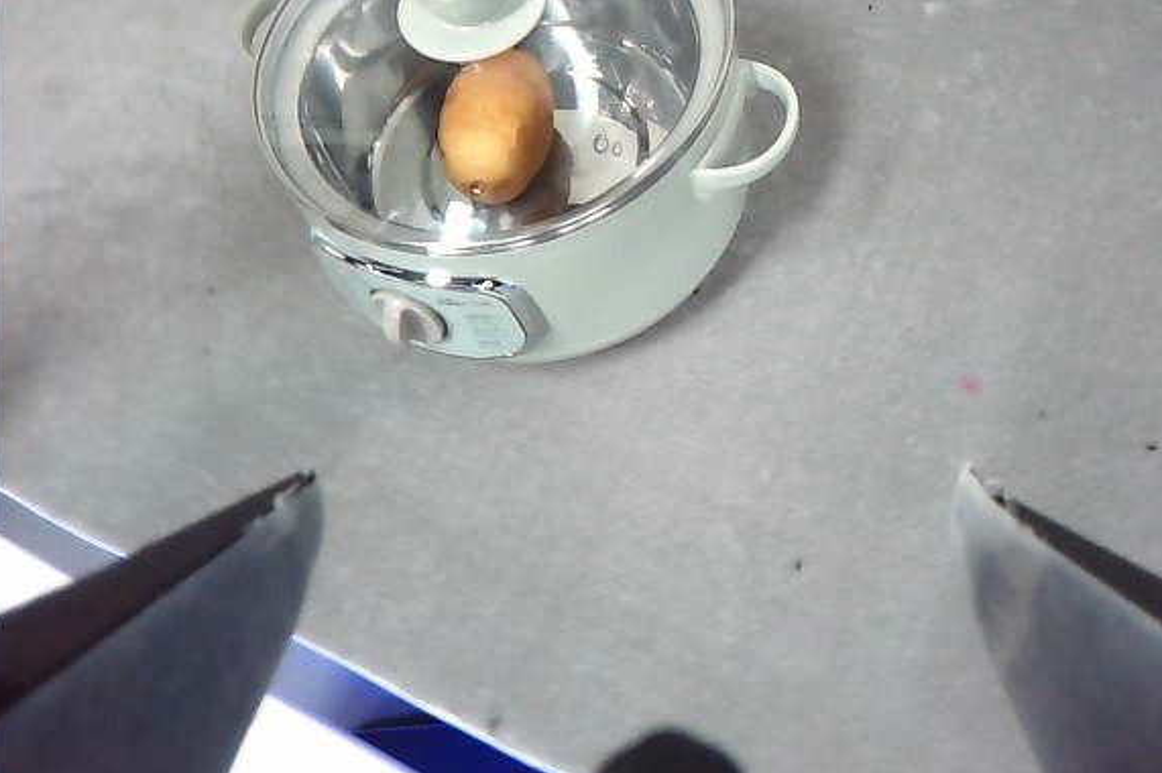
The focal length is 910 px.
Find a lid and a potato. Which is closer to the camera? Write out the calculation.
Lid: at (629, 39), depth ≈ 51.8 cm
Potato: at (499, 108), depth ≈ 46.3 cm
Comparison: 46.3 < 51.8
Closer to the camera: potato
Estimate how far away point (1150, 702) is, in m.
0.092
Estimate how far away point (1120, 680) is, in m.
0.097
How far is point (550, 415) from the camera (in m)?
0.506
